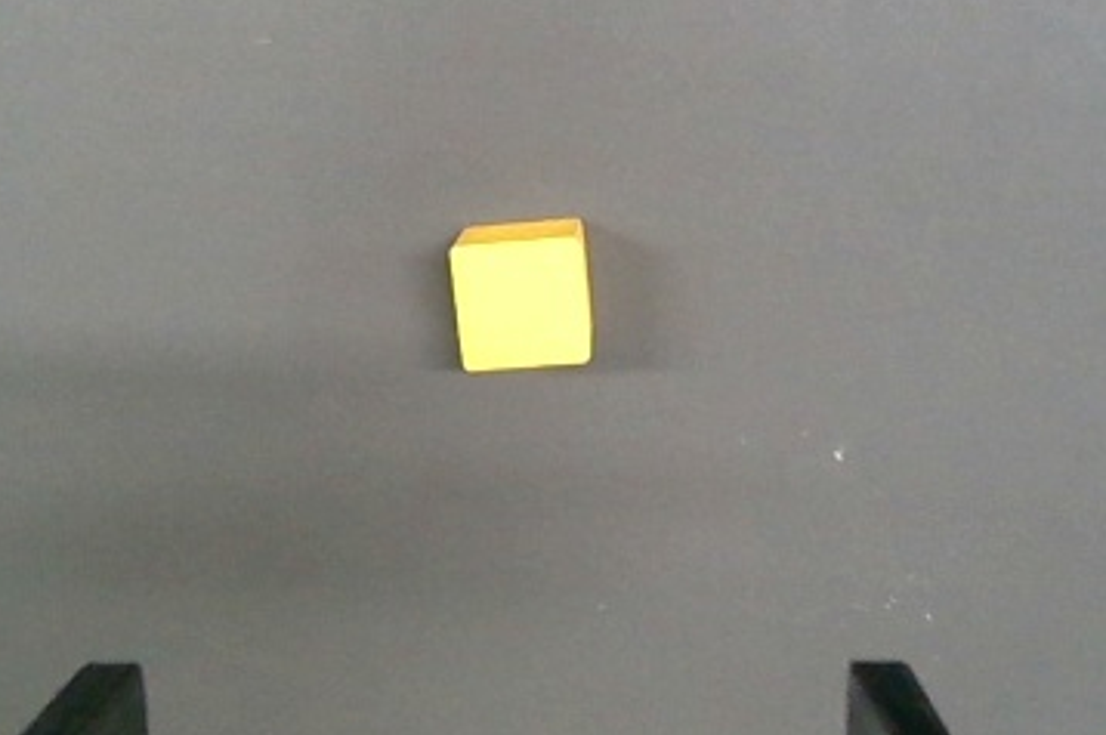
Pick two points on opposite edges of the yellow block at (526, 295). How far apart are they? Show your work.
Physical size: about 5.0 cm
Edge pixels: (456, 301), (588, 290)
Size in the image = sqrt((588 - 456)^2 + (301 - 290)^2) = 132 px
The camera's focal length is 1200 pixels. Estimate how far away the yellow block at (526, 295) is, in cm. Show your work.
Depth = focal length * physical size / size in the image = 1200 * 5.0 / 132 = 45.5 cm
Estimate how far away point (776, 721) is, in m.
0.540
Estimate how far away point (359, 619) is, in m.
0.540
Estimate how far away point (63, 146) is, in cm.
50.5
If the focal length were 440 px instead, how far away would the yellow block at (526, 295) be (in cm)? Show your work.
Depth = focal length * physical size / size in the image = 440 * 5.0 / 132 = 16.7 cm
